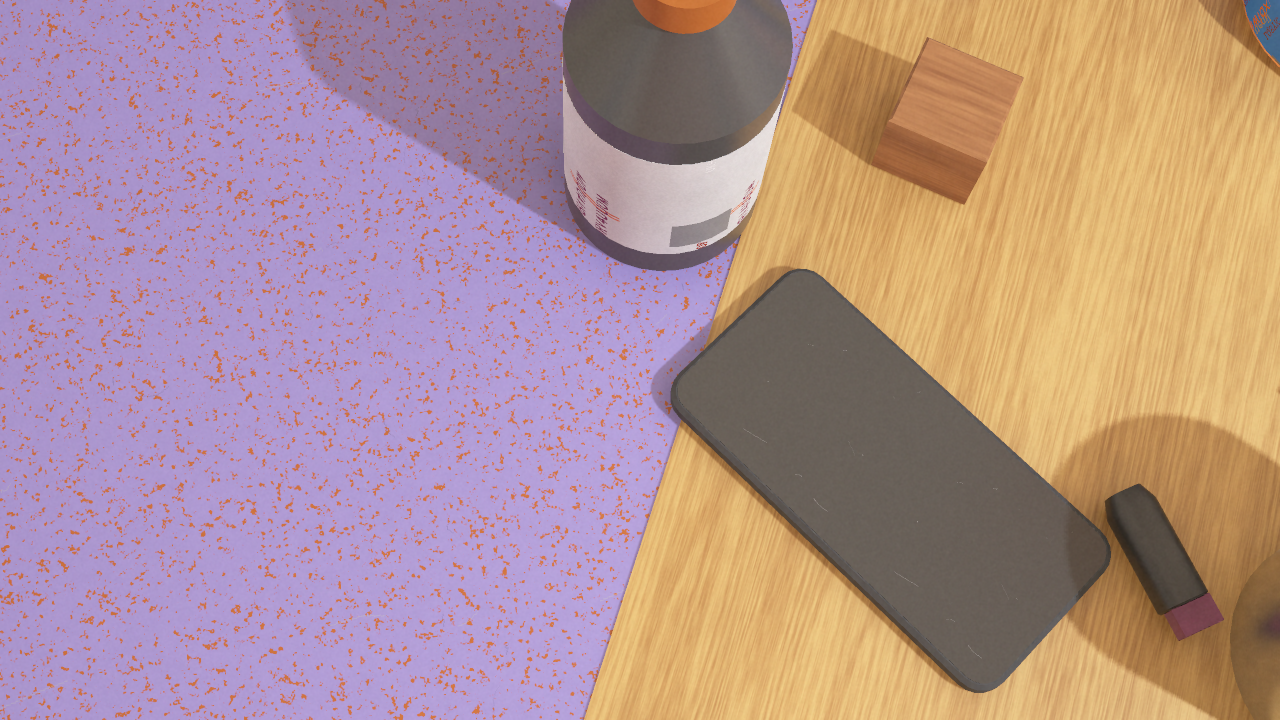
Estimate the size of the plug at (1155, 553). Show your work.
Actual size ~ 4.9 cm
Edges: (1121, 491), (1199, 631)
Apparent size = sqrt((1199 - 1121)**2 + (631 - 491)**2) = 160 px
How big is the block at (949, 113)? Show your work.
Actual size ~ 4.7 cm
Edges: (919, 184), (974, 57)
Apparent size = sqrt((974 - 919)**2 + (184 - 57)**2) = 138 px
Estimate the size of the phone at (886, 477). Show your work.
Actual size ~ 14.1 cm
Edges: (725, 330), (1052, 628)
Apparent size = sqrt((1052 - 725)**2 + (628 - 330)**2) = 442 px
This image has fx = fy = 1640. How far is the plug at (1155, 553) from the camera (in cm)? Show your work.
Depth = focal length * actual size / apparent size = 1640 * 4.9 / 160 = 50.2 cm
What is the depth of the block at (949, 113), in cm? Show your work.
Depth = focal length * actual size / apparent size = 1640 * 4.7 / 138 = 55.9 cm
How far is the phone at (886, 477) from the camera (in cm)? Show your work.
Depth = focal length * actual size / apparent size = 1640 * 14.1 / 442 = 52.3 cm
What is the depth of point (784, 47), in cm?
47.4
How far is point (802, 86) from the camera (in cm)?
58.2
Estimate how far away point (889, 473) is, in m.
0.528
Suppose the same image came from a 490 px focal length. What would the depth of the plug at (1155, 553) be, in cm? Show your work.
Depth = focal length * actual size / apparent size = 490 * 4.9 / 160 = 15.0 cm
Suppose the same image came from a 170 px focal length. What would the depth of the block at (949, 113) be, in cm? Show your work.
Depth = focal length * actual size / apparent size = 170 * 4.7 / 138 = 5.8 cm
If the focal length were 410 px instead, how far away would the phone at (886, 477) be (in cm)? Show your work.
Depth = focal length * actual size / apparent size = 410 * 14.1 / 442 = 13.1 cm
